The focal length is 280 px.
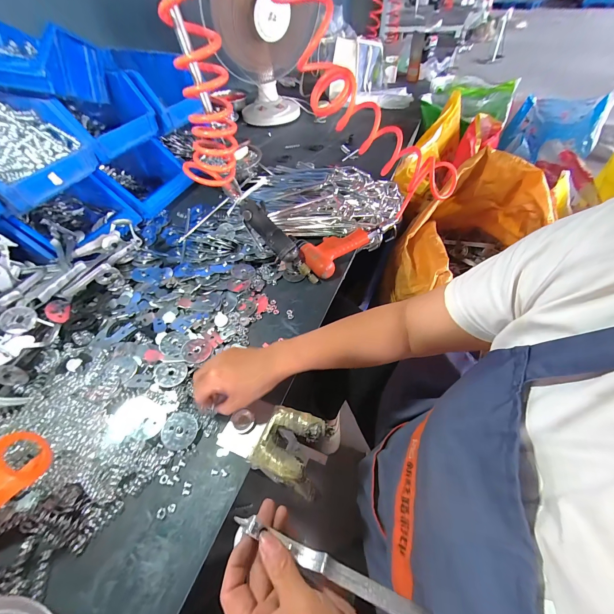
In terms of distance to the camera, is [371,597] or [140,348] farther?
[140,348]

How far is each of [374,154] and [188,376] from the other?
2.738 ft

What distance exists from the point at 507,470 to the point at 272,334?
36.9 centimetres

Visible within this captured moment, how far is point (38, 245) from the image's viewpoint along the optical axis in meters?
0.569

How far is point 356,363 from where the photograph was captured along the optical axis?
40.2 cm

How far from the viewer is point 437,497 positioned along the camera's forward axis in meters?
0.253

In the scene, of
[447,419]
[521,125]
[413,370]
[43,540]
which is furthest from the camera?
[521,125]

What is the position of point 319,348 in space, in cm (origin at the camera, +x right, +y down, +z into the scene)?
(1.7, 5.6, 37.5)

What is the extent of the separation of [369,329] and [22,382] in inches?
20.94

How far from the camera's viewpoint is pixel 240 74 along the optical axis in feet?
3.562

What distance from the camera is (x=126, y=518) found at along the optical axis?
0.333 metres

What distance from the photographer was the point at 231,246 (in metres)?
0.619

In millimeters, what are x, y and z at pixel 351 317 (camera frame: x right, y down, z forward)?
(65, 15, 410)

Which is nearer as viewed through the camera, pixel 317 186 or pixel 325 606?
pixel 325 606

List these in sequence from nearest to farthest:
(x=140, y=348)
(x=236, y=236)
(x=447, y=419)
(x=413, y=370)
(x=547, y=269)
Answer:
(x=547, y=269)
(x=447, y=419)
(x=140, y=348)
(x=413, y=370)
(x=236, y=236)

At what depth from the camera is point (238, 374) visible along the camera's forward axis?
0.356 metres

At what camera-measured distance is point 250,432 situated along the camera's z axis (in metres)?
0.383

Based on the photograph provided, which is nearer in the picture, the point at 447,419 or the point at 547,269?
the point at 547,269

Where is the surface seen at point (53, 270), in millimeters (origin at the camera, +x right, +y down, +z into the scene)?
(-502, -72, 557)

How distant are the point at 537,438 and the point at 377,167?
947 mm

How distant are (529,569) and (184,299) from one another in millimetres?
529

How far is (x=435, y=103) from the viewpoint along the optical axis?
1053 millimetres

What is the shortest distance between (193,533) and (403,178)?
100.8 centimetres
